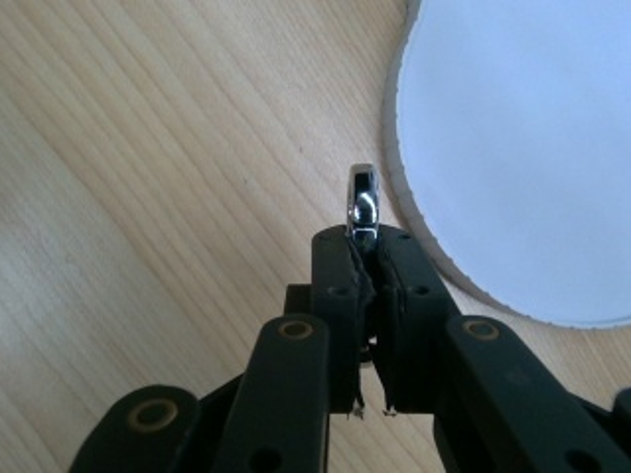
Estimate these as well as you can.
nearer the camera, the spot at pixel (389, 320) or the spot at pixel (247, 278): spot at pixel (389, 320)
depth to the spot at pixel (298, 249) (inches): 6.7
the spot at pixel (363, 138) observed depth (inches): 6.9
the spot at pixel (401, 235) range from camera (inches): 4.2
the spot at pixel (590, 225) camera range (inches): 6.9
